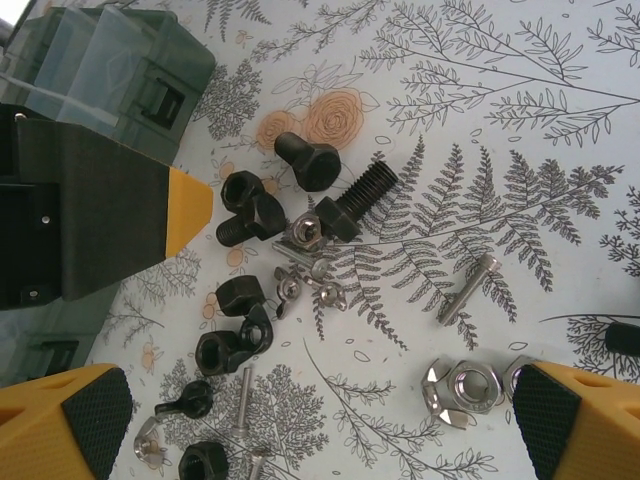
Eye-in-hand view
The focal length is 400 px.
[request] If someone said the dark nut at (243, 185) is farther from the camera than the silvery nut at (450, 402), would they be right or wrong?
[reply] right
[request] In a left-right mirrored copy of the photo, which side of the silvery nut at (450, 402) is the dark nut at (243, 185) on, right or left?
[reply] right
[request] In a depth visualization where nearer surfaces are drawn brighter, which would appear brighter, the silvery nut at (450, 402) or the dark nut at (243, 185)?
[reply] the silvery nut
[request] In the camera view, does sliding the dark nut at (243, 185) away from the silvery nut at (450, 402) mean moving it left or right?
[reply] left
